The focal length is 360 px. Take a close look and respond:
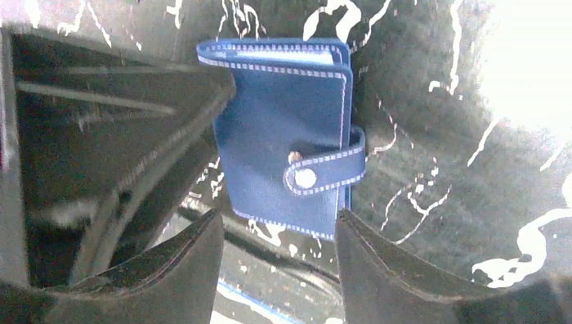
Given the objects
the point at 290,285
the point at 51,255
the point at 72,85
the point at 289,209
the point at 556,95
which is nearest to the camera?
the point at 51,255

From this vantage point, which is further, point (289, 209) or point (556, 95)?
point (289, 209)

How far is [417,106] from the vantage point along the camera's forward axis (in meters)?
0.162

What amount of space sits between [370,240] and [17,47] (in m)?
0.124

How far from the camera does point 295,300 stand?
0.996 feet

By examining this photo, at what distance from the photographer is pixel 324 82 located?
151mm

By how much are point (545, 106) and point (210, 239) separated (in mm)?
142

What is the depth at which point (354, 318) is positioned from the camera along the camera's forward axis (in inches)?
4.42

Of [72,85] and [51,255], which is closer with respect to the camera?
[51,255]

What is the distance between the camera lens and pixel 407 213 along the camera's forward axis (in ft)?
0.660

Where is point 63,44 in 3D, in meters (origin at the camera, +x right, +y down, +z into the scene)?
(-0.074, -0.039, 0.117)

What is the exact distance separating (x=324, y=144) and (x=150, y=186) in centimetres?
8.2

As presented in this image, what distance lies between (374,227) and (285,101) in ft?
0.334

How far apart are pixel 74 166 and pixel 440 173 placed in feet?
0.524

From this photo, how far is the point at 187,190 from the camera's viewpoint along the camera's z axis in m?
0.185

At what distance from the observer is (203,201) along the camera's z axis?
0.259 metres

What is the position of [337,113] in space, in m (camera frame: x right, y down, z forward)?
(0.022, -0.021, 0.157)

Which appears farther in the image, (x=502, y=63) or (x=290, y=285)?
(x=290, y=285)

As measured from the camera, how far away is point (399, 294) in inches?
2.76

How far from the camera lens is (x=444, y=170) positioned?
0.176 metres

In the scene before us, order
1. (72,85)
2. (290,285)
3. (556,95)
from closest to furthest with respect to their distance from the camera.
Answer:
(72,85)
(556,95)
(290,285)

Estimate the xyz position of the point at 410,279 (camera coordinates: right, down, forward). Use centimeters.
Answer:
(2.7, 2.5, 7.6)

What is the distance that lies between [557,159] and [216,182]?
0.615ft
